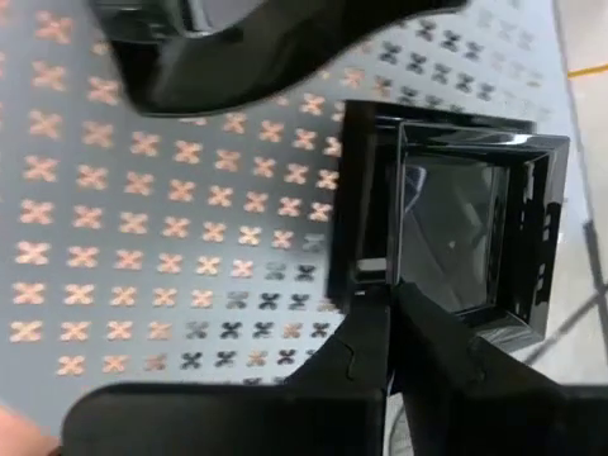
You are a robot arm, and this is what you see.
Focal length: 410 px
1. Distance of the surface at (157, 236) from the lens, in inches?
~4.8 inches
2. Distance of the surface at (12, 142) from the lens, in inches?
~4.1 inches
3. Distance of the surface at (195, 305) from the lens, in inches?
~5.2 inches
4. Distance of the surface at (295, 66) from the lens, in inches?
~3.3 inches
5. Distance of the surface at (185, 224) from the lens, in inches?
~4.9 inches
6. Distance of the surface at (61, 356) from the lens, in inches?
~4.9 inches
